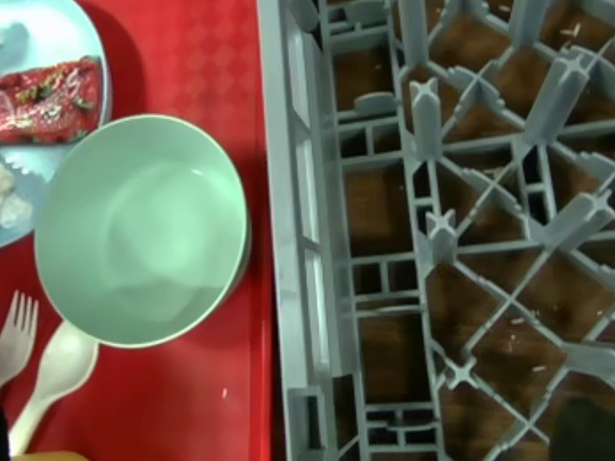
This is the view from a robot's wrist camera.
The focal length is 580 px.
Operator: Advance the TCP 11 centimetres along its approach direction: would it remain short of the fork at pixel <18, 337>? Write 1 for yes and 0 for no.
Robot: 1
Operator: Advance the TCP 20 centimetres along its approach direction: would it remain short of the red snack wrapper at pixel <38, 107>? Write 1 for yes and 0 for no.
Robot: 1
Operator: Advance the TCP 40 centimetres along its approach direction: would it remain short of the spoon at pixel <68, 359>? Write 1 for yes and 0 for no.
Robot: 0
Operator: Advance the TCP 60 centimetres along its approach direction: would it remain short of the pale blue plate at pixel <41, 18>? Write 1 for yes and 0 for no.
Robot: 0
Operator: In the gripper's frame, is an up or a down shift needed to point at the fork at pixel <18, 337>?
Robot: Down.
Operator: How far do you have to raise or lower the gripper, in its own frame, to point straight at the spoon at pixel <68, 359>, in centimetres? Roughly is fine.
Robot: 14 centimetres down.
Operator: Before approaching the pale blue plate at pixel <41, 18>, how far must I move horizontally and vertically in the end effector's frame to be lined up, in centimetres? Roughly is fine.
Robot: 16 centimetres left, then 3 centimetres up.
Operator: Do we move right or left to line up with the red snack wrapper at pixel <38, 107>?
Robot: Left.
